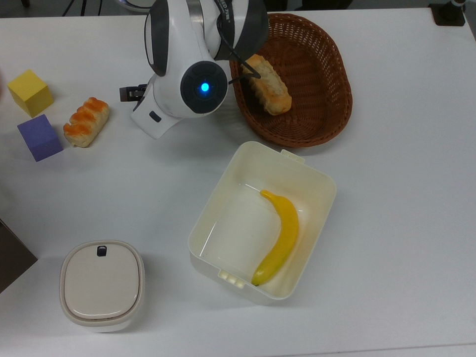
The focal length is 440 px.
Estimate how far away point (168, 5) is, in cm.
61.2
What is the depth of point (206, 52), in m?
0.604
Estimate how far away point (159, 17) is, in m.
0.616
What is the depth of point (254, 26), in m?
0.638
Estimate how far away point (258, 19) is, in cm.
63.9
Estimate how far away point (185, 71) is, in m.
0.592
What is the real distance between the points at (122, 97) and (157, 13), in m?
0.269
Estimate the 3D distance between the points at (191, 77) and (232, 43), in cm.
10.0
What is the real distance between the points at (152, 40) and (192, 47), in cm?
6.4
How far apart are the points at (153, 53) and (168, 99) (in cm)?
6.9
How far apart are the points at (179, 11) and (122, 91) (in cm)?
28.3
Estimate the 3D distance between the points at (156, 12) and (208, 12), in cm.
7.3
